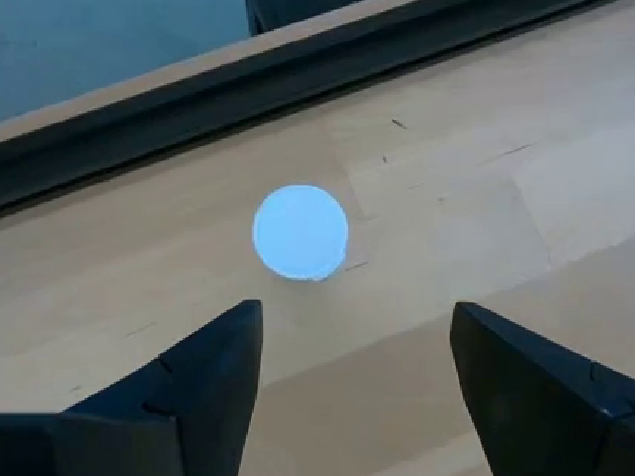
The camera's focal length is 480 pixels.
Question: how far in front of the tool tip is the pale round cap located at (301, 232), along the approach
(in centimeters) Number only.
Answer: 2.8

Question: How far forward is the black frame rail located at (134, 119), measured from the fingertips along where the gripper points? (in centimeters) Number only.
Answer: 8.7

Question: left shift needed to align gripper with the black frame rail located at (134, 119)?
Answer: Yes

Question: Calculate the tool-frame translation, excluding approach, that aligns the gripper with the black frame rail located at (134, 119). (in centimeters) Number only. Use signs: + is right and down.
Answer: [-7.8, -4.0]

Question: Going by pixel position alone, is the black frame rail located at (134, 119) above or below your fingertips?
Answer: Above

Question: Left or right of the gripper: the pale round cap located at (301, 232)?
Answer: left

